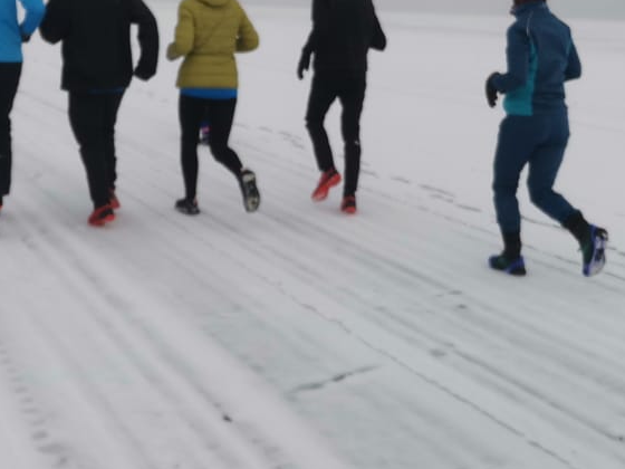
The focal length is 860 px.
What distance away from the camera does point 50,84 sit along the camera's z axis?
14954 mm

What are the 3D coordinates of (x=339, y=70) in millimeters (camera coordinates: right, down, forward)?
(218, -1335, 6911)

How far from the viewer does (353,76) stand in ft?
22.8

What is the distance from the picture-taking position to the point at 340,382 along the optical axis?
3.98 metres

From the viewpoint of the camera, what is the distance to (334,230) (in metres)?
6.49

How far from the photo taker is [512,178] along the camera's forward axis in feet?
17.7

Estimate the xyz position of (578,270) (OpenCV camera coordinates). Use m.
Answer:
(1.72, 0.23, 5.65)

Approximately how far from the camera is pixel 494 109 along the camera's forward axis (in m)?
13.3

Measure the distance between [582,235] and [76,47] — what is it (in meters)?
3.84

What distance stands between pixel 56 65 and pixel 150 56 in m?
12.9

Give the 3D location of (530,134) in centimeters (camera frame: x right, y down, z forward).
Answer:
(134, -62, 526)

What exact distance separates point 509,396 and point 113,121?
13.0 feet

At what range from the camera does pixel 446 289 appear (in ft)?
17.1

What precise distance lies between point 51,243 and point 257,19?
46532 millimetres

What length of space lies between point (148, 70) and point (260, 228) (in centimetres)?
151

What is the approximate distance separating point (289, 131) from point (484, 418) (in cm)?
760

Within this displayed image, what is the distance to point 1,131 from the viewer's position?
6307 mm

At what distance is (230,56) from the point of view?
6779mm
